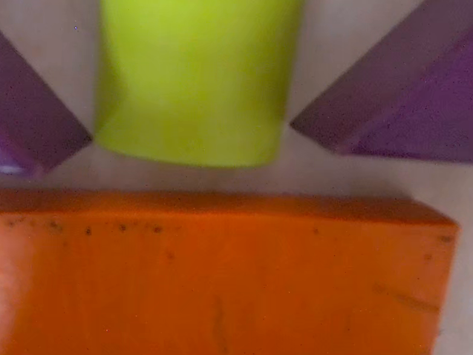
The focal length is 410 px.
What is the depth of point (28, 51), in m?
0.08
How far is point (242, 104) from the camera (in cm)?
6.4
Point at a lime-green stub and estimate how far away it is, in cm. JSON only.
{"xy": [194, 51], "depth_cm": 6.2}
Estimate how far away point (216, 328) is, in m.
0.07
